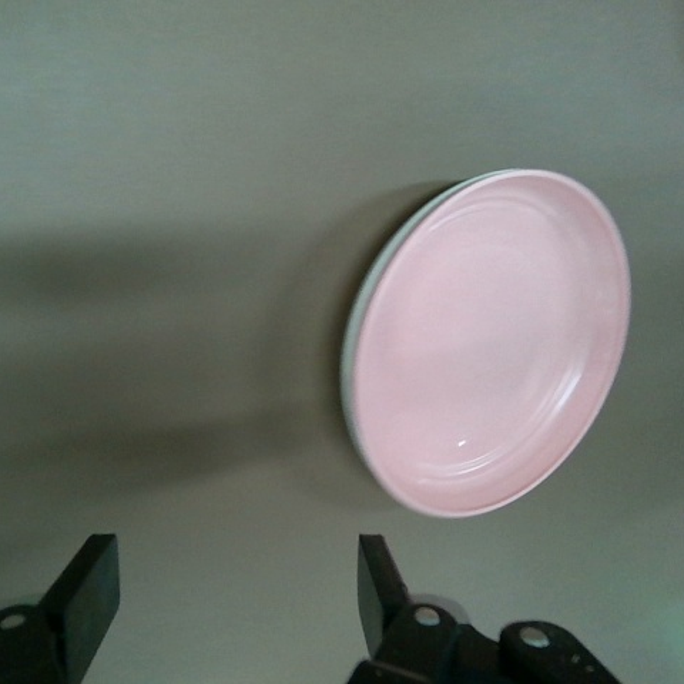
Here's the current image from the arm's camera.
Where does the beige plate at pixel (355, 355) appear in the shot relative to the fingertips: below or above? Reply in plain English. In the shot, the beige plate at pixel (355, 355) is above the fingertips.
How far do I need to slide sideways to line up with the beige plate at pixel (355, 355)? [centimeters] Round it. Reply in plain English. Lining my fingers up with the beige plate at pixel (355, 355) takes a sideways move of 5 centimeters right.
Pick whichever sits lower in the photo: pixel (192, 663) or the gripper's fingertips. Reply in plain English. In the photo, pixel (192, 663) appears lower than the gripper's fingertips.
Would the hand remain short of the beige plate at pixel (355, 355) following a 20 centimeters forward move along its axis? No.
